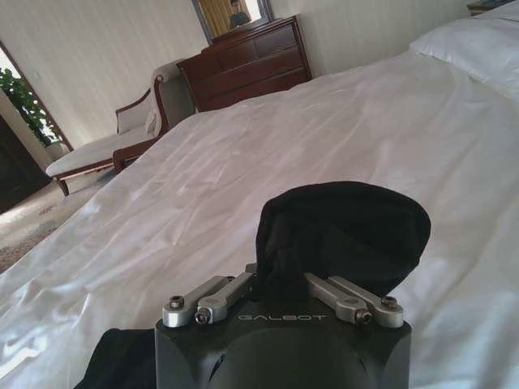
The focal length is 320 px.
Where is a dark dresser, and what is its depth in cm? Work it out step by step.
Position in the image: (260, 61)
Edge pixels: (188, 84), (304, 47)
Apparent size = √((304 − 188)² + (84 − 47)²) = 122 px
Actual size ≈ 112.7 cm
Distance from the camera = focal length × actual size / apparent size = 320 × 112.7 / 122 = 295.6 cm
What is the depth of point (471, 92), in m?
0.698
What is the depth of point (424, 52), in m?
1.150
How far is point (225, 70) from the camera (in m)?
2.912
